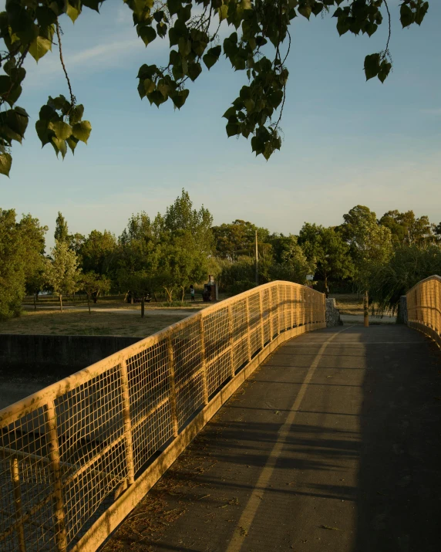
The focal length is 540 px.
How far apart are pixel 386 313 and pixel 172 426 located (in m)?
42.1

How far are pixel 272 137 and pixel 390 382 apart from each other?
5524 millimetres

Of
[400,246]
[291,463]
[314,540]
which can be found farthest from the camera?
[400,246]

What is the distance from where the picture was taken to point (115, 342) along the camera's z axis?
91.9ft

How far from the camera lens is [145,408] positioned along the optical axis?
5.74 m

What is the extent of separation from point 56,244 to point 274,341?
5013cm

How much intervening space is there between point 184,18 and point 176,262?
46989mm

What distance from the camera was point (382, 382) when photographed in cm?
888

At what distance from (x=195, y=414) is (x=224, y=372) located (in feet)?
4.70

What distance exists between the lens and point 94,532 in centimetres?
423

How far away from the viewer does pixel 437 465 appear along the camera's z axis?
554cm

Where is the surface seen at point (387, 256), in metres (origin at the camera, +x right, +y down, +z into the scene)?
(12.00, -1.39, 38.69)

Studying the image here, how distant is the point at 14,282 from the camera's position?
4584cm

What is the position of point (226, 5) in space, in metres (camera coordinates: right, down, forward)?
(0.05, -2.42, 4.82)

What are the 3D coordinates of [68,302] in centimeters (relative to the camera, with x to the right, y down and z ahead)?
(-1889, 325, 6675)

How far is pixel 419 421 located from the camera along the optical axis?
6.84 metres

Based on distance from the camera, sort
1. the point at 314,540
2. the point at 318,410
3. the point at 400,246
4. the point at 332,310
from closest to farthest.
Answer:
the point at 314,540, the point at 318,410, the point at 332,310, the point at 400,246

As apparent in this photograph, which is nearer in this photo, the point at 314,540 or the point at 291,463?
the point at 314,540

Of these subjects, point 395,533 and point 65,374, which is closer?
point 395,533

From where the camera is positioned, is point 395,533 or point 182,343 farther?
point 182,343

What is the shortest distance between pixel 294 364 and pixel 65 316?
38711mm

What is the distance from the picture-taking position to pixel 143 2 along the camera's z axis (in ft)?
11.7

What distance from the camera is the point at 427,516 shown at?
4598 mm
